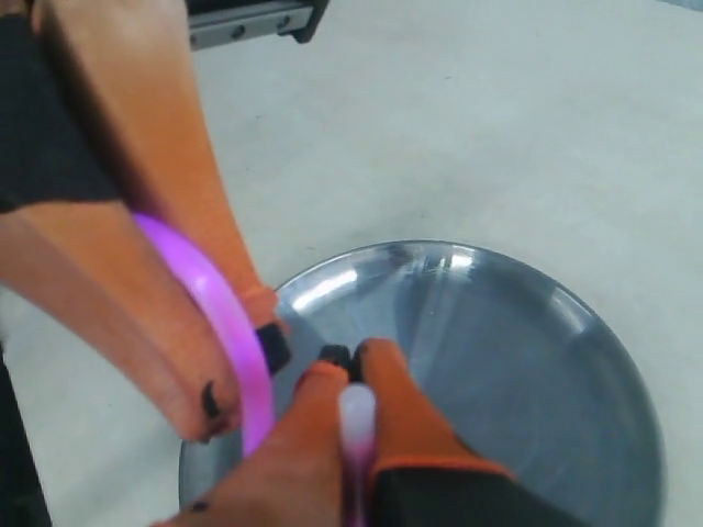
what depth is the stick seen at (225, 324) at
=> 0.130m
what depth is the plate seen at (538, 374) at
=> 0.325m
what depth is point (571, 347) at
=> 0.329m
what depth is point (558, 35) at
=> 0.575m
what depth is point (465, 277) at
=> 0.372m
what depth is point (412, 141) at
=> 0.493m
